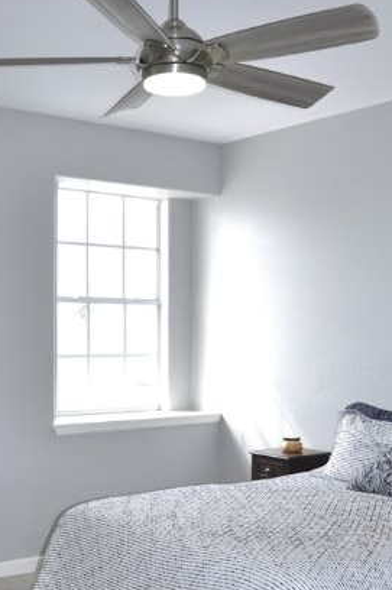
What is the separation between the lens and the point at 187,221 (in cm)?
636

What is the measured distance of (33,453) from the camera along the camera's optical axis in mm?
5206

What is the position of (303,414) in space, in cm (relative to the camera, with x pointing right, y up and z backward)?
(67, -75, -552)

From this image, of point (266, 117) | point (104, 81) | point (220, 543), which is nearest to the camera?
point (220, 543)

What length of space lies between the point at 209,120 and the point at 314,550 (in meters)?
3.07

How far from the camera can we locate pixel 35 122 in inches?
209

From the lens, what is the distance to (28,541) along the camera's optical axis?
16.8ft

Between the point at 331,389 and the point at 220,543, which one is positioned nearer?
the point at 220,543

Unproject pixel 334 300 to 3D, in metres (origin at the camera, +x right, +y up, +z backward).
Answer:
(0.83, -0.03, -5.34)

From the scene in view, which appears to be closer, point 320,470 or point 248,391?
point 320,470

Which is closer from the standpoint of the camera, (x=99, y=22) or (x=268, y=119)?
(x=99, y=22)

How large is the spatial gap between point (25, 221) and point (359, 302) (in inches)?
79.6

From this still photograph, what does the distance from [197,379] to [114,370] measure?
2.14 ft

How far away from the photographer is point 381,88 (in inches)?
189

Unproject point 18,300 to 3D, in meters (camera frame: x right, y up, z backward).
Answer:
(-1.05, -0.03, -5.19)

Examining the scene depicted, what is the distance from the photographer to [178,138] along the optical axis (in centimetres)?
596

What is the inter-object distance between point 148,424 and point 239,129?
198cm

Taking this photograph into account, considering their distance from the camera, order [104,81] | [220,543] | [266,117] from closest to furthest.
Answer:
[220,543] → [104,81] → [266,117]

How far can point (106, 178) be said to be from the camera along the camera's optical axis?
560 centimetres

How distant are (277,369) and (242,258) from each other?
0.81 meters

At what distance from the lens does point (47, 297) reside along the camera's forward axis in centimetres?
531

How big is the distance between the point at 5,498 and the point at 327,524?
2.26 meters

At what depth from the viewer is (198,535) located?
3.31m
